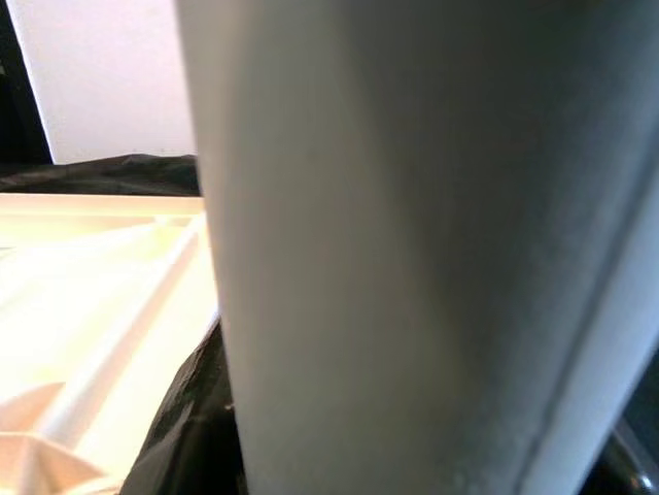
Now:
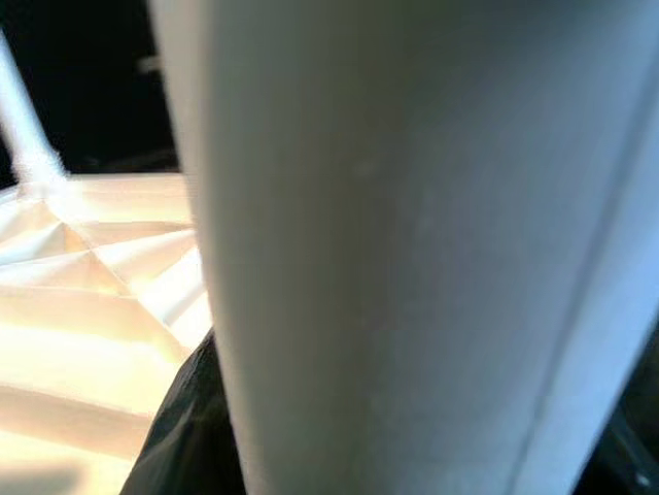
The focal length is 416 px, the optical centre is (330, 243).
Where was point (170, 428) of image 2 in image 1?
on the gripper
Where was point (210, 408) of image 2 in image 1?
on the gripper
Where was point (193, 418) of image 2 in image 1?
on the gripper
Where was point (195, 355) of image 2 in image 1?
on the gripper
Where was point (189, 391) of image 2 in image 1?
on the gripper
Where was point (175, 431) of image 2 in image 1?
on the gripper
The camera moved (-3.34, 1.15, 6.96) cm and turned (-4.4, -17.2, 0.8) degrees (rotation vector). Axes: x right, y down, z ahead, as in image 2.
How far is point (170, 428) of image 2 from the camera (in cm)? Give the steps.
Same point in image 1: it moves with the camera, so can't triangulate
Estimated depth ≈ 6.1 cm
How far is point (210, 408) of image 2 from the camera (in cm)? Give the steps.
Same point in image 1: it moves with the camera, so can't triangulate
Estimated depth ≈ 6.3 cm
